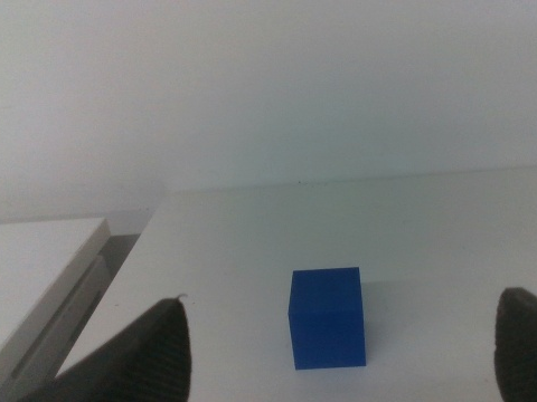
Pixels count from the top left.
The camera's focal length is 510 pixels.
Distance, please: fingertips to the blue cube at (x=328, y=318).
22.3cm

